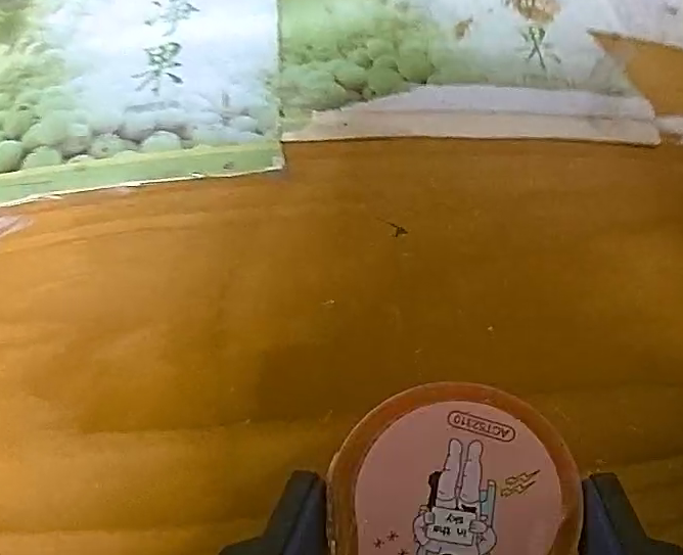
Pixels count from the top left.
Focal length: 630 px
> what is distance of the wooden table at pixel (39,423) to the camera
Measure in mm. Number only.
170
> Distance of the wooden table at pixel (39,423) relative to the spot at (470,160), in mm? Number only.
169
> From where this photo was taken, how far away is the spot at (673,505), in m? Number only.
0.172
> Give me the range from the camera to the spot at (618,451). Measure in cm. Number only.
17.9
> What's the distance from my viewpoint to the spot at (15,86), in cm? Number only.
22.0
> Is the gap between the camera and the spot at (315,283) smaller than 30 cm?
Yes
